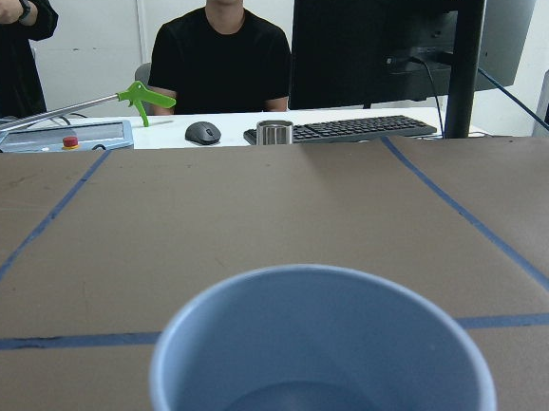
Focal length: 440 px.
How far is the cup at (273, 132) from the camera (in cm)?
66.0
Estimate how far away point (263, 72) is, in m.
1.46
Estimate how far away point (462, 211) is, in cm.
42.6
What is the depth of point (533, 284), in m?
0.31
